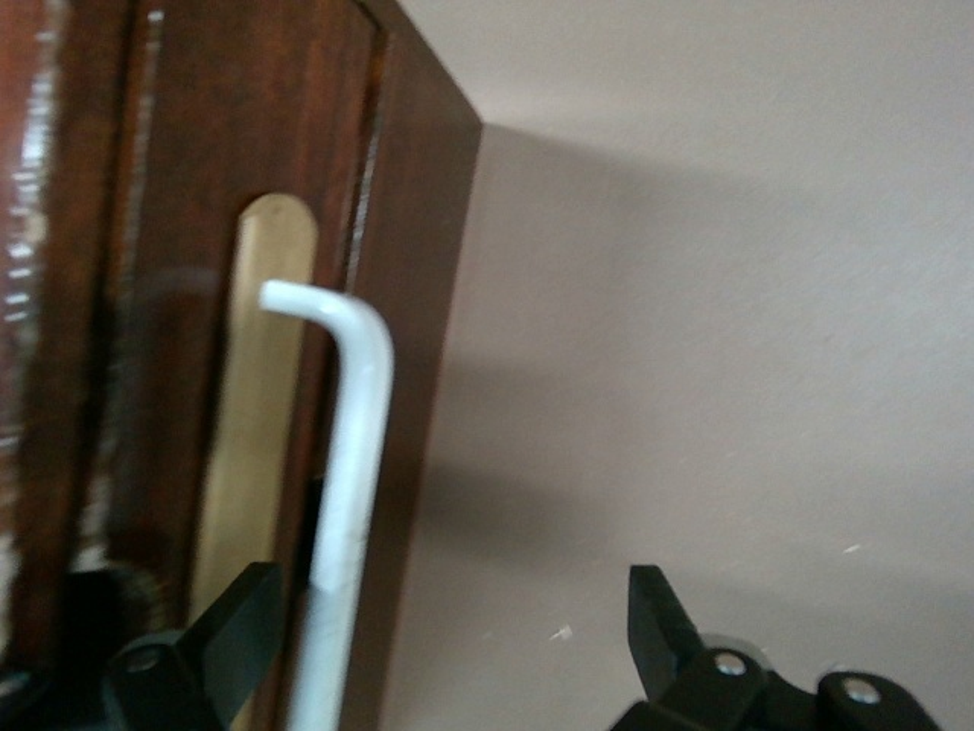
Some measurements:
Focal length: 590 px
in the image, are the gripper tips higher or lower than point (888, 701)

higher

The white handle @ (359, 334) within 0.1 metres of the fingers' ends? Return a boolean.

true

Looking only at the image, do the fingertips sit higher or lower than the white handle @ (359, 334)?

lower

